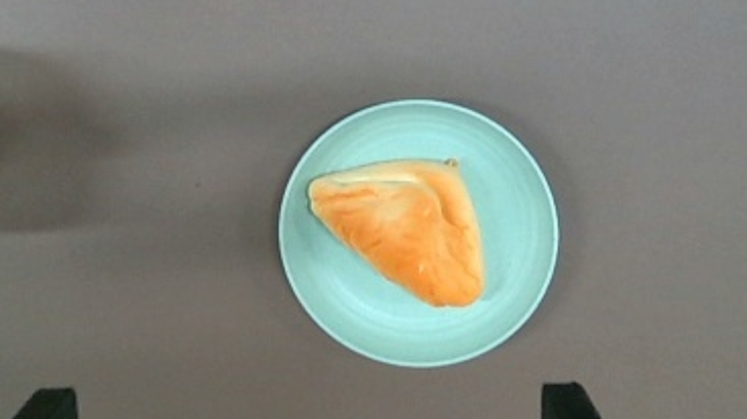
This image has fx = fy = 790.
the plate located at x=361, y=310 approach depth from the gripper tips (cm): 41
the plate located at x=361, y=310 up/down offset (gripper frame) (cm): 15 down
